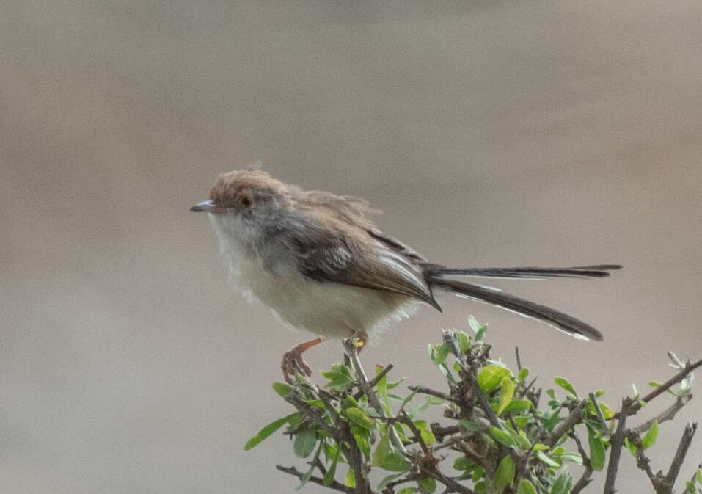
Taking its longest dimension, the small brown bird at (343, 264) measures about 12.4 centimetres.
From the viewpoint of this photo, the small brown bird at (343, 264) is 37.0 centimetres away.
